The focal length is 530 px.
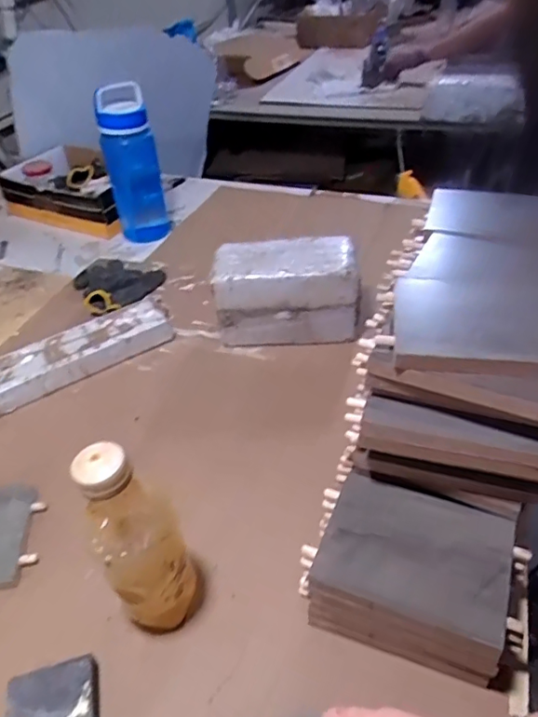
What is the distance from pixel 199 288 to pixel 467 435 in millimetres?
621

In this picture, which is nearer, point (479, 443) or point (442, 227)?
point (479, 443)

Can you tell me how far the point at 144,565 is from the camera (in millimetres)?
415

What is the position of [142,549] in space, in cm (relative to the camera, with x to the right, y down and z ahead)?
(-9.6, 14.6, 40.4)

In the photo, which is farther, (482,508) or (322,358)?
(322,358)

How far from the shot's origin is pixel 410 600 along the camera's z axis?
42.7 cm

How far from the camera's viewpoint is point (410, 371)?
1.398ft

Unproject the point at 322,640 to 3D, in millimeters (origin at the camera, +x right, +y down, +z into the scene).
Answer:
(51, 270, 508)

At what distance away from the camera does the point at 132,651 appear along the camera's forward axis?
47.9 centimetres

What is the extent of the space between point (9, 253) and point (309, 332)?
805mm

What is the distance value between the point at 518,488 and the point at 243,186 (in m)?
1.074

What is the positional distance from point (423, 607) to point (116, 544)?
24.7 centimetres

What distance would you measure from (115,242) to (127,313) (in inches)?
14.64

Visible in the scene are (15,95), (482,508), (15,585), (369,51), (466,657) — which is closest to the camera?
(466,657)

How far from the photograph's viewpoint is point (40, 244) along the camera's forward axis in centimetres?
120.6

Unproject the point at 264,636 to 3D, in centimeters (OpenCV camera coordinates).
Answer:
(-0.4, 26.5, 50.5)

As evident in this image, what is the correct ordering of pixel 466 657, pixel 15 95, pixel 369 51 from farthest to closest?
pixel 369 51 > pixel 15 95 > pixel 466 657

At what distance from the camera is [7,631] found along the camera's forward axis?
502 millimetres

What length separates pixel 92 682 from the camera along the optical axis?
44.6 cm

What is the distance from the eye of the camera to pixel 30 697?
0.429m

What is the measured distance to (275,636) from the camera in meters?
0.507

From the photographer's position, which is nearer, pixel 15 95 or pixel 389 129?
pixel 15 95

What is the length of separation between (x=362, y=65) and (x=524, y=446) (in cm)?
226.0
